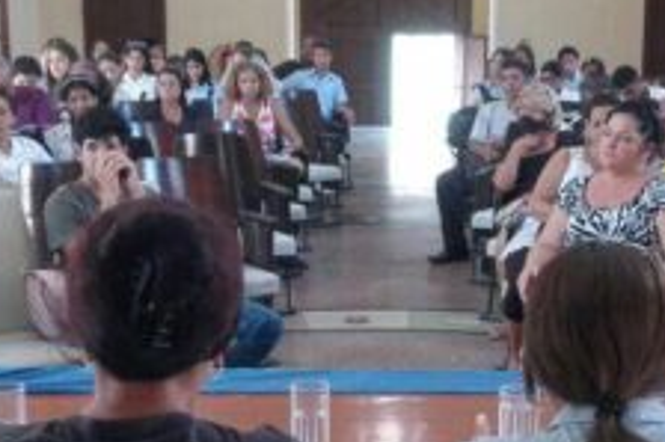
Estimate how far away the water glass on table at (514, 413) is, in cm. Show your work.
Edges: (515, 385), (515, 436)
True size: about 7.6 cm
Size in pixels = 436 - 385 = 51 px
Focal length: about 1360 px
Distance from the camera = focal length * true size / size in pixels = 1360 * 7.6 / 51 = 202.7 cm
